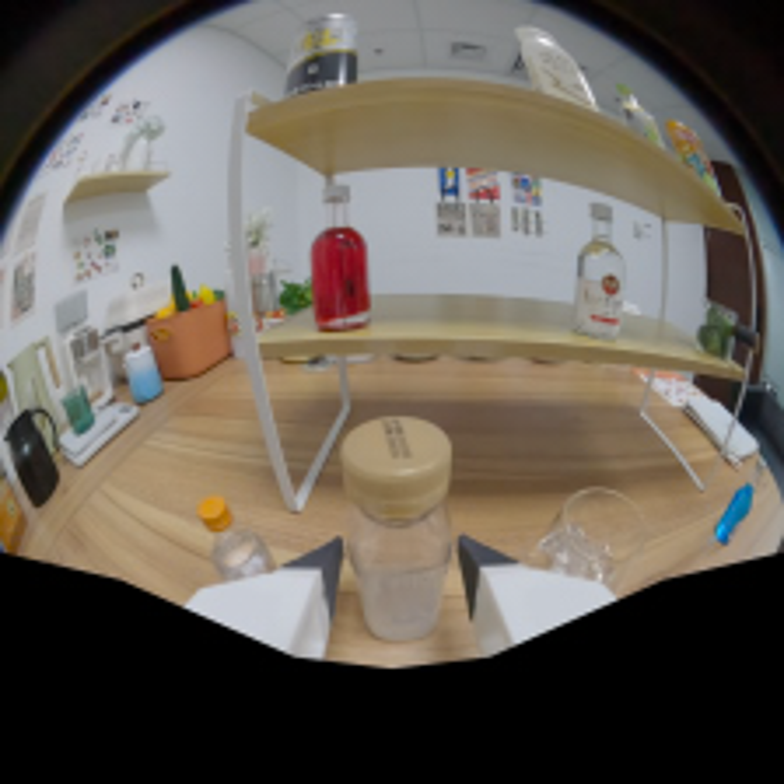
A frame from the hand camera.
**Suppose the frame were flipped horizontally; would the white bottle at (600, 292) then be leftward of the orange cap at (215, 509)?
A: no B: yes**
B

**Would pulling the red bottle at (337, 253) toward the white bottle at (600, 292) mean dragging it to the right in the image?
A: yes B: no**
A

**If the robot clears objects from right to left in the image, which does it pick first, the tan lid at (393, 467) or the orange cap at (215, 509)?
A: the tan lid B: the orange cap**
A

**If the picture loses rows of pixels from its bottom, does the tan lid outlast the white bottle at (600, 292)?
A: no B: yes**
A

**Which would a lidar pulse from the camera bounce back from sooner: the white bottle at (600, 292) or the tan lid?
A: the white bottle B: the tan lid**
B

